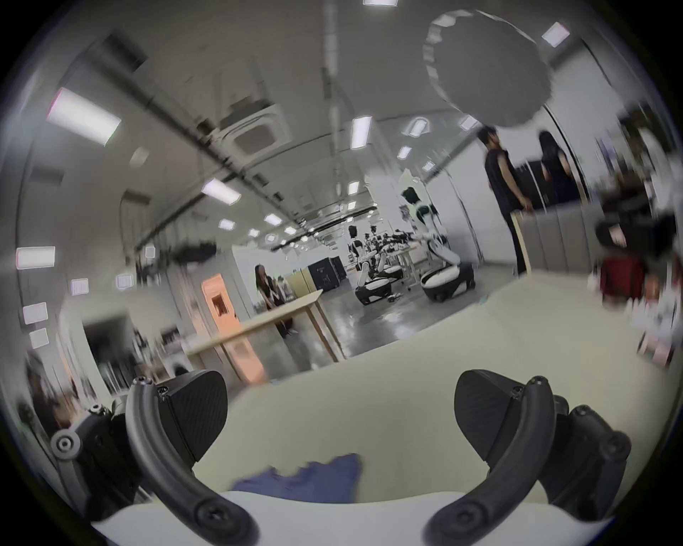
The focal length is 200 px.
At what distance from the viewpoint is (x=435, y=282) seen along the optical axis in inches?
93.88

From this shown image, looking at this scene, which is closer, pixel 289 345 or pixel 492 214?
pixel 492 214

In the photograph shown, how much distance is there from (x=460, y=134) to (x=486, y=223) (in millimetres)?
7143

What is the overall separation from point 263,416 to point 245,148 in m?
3.521

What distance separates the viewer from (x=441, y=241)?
8.057 ft

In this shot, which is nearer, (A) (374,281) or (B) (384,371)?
(B) (384,371)

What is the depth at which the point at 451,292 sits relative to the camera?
230.0 centimetres

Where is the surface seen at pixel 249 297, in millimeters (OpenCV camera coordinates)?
(-3278, 859, 6685)

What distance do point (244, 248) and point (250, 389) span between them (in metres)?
7.457

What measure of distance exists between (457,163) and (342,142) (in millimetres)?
5074

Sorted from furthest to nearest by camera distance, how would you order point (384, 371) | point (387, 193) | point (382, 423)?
point (387, 193), point (384, 371), point (382, 423)

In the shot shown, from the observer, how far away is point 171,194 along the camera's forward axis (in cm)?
449.9

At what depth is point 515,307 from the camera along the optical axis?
0.708 m

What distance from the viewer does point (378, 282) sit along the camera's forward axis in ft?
12.717

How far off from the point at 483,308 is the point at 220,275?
777.5 cm

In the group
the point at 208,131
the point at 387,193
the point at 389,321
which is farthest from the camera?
the point at 387,193

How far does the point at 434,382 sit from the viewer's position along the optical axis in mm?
582

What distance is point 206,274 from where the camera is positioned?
6.670 m

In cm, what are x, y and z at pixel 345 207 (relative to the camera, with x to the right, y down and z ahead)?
(18.7, -295.5, 875.4)

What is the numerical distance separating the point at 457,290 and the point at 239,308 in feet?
22.527

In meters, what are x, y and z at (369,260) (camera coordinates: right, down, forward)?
(0.553, -0.275, 4.063)

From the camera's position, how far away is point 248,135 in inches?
93.85

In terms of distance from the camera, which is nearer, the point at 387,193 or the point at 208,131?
the point at 208,131
